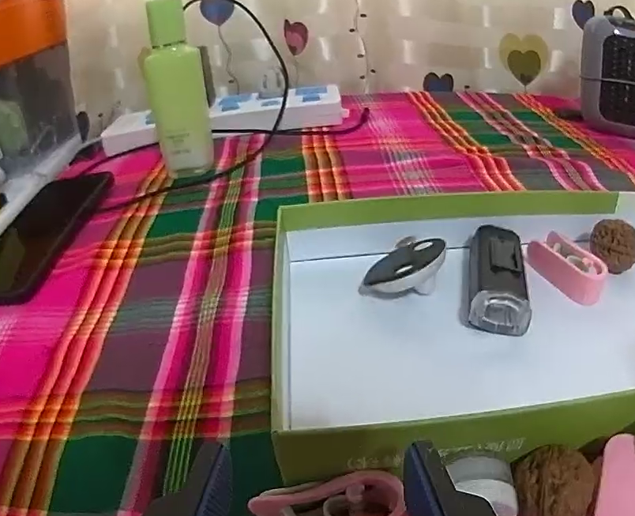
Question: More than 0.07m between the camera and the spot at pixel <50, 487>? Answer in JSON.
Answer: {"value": true}

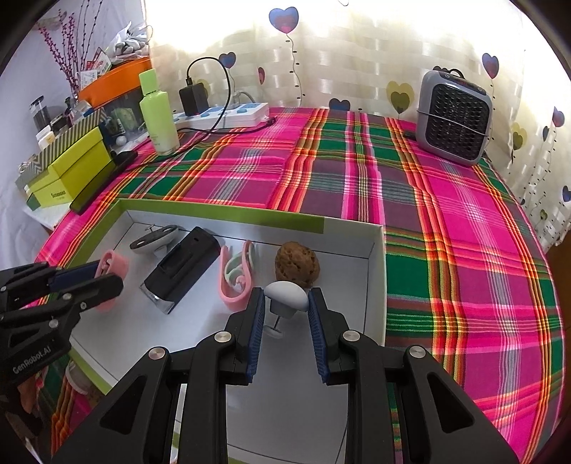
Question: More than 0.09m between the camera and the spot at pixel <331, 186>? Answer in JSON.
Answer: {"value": true}

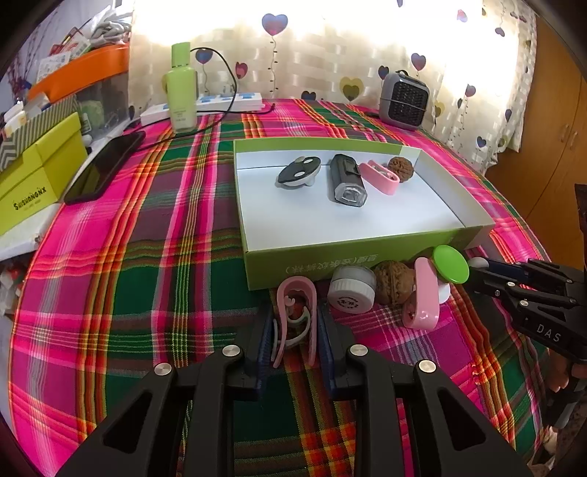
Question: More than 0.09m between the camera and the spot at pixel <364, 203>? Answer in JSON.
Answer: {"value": true}

